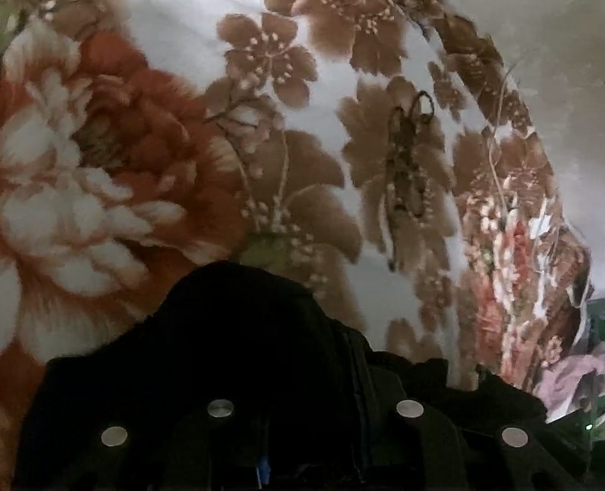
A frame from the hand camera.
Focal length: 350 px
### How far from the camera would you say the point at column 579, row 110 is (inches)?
18.0 inches

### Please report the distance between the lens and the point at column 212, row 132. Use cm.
17.5 centimetres

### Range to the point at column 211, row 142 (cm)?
17.4 centimetres

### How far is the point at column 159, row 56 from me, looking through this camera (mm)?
157 millimetres

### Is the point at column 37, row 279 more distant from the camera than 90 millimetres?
yes

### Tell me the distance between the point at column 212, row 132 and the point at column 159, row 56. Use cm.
5.5 centimetres

